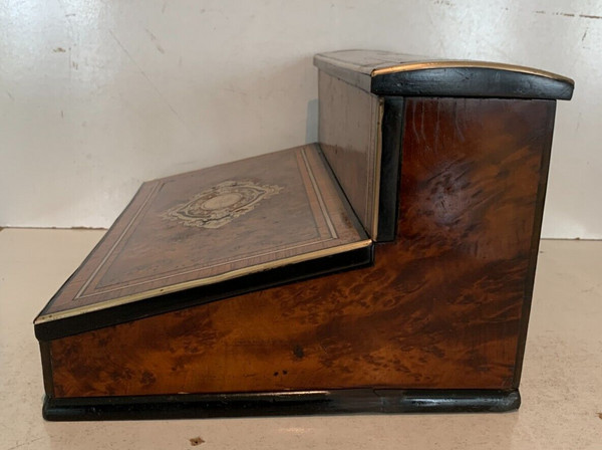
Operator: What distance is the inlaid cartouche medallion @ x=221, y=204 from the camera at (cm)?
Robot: Its depth is about 75.3 cm.
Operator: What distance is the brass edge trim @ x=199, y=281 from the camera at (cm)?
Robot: Its depth is about 58.6 cm.
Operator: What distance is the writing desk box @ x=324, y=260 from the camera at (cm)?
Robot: Its depth is about 58.5 cm.
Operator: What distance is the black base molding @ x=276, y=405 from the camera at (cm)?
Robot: Its depth is about 60.5 cm.
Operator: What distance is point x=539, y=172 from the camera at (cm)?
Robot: Its depth is about 57.9 cm.
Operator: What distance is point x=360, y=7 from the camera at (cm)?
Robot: Its depth is about 90.8 cm.
